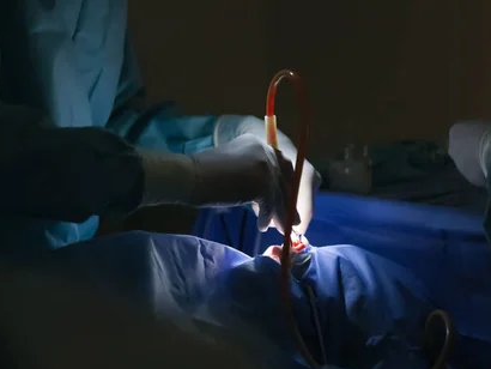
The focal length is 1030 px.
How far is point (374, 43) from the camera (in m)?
2.32
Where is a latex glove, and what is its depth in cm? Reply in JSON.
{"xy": [222, 179], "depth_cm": 132.1}
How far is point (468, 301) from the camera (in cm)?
140.5
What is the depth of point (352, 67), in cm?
232.4
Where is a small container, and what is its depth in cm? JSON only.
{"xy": [351, 171], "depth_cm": 175.0}
